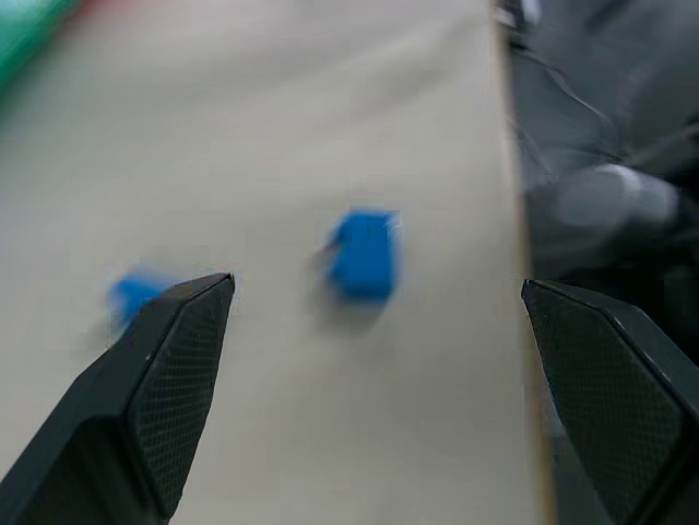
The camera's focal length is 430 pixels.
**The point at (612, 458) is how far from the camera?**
The camera is 6.9 centimetres from the point at (612, 458).

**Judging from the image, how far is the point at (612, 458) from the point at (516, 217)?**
12.2 centimetres or so.

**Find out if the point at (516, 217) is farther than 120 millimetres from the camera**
Yes.

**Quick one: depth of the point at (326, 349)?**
15.1 centimetres.

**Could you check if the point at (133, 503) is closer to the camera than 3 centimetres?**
No.

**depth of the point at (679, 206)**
Roughly 36.3 centimetres from the viewpoint.

